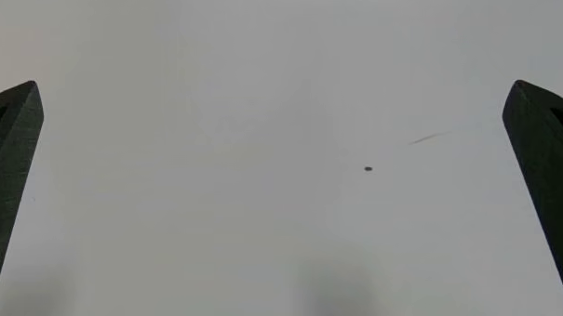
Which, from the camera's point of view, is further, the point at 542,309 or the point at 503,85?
the point at 503,85

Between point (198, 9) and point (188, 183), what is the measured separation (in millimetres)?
141

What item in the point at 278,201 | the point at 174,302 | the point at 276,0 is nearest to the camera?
the point at 174,302

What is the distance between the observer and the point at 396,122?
288mm

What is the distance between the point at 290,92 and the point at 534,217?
0.121 meters

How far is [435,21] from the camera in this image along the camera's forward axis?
0.350 meters

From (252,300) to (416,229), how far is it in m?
0.071

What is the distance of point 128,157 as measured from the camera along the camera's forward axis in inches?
10.35

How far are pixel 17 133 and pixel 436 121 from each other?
222 mm

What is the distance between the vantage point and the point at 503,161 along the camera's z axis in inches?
10.68

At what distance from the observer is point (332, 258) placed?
0.756 feet

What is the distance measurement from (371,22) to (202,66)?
103 millimetres

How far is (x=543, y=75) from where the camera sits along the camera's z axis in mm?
317

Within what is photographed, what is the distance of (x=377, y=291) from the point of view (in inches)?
8.73

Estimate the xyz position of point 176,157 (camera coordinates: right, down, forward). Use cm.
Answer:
(-4.7, 0.0, 26.4)

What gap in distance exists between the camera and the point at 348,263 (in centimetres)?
23.0

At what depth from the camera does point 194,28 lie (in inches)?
13.31

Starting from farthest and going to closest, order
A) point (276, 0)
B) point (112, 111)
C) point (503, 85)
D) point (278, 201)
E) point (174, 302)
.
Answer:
point (276, 0) → point (503, 85) → point (112, 111) → point (278, 201) → point (174, 302)

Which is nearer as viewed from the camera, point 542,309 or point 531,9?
point 542,309

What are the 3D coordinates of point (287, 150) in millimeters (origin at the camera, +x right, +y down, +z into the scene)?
(2, -4, 271)

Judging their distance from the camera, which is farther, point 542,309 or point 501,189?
point 501,189

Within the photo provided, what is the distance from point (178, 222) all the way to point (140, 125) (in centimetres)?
6.2

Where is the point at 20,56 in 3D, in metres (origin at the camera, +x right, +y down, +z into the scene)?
(-0.142, -0.055, 0.314)
